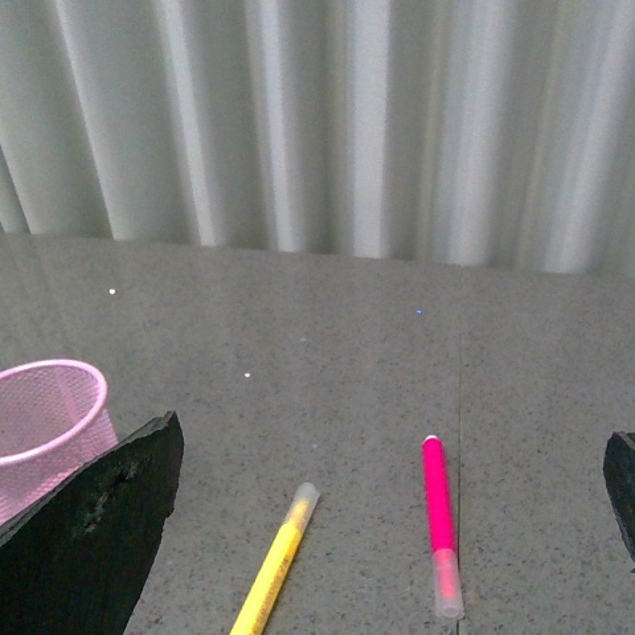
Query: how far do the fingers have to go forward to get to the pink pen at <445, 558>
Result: 129 mm
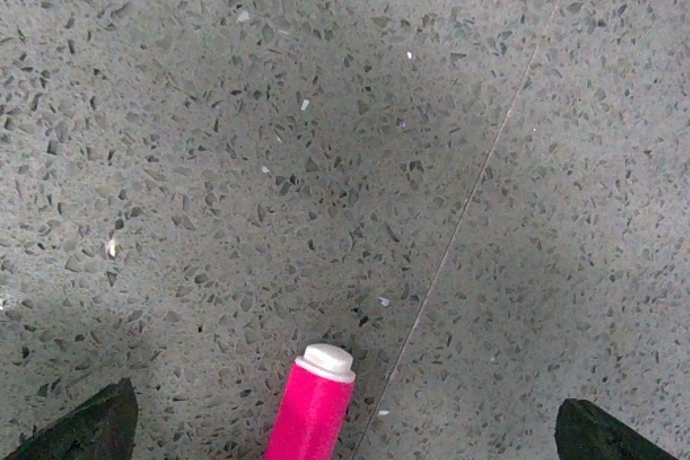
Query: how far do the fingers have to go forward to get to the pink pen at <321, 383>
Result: 17 mm
